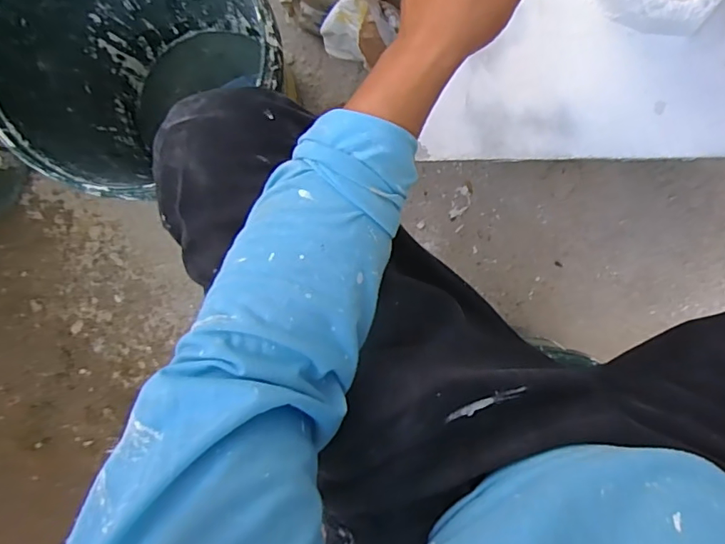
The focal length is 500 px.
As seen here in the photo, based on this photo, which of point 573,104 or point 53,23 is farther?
point 53,23

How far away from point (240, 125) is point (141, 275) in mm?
641

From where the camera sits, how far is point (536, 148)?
1.637ft

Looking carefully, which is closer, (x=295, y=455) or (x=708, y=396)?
(x=295, y=455)

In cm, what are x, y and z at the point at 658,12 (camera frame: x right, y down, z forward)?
(30.1, -26.3, 45.2)

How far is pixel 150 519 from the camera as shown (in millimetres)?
230

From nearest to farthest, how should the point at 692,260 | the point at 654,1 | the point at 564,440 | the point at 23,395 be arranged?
the point at 564,440
the point at 654,1
the point at 692,260
the point at 23,395

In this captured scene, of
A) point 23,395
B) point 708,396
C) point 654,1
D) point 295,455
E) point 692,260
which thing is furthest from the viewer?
point 23,395

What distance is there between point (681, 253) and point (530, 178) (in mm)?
303

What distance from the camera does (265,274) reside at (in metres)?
0.297

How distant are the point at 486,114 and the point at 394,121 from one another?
0.232 meters

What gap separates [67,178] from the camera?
566 mm

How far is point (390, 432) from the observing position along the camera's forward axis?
0.333m

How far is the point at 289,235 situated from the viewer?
0.993 feet

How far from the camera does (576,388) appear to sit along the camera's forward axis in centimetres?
40.0

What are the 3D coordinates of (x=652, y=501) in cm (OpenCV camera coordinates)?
(17.2, 13.5, 28.8)

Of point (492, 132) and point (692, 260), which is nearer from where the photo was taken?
point (492, 132)

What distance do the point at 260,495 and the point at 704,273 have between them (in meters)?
0.875

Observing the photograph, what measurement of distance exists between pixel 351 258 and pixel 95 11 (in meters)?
0.628

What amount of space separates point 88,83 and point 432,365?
68.6 cm

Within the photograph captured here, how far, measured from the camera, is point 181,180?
0.363m

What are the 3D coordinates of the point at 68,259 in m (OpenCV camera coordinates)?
(-0.500, -0.027, 0.928)

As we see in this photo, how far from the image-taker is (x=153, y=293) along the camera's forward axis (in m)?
0.914
